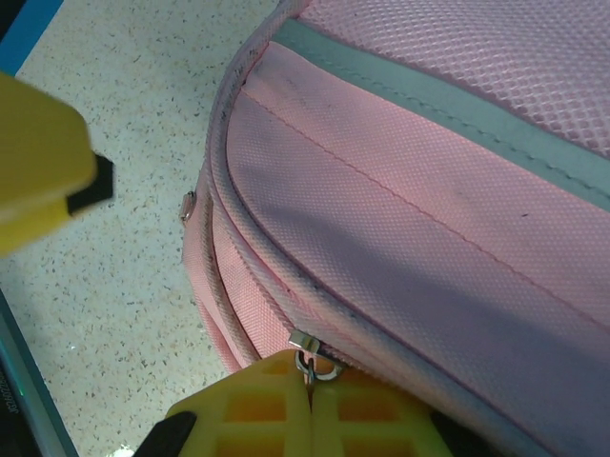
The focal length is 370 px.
What distance separates point (114, 264) from the camera?

About 27.3 cm.

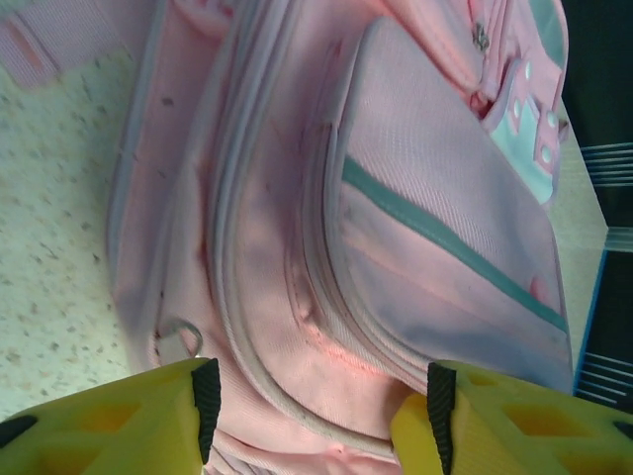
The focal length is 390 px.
What distance separates point (12, 176) from the camera?

About 15.3 cm.

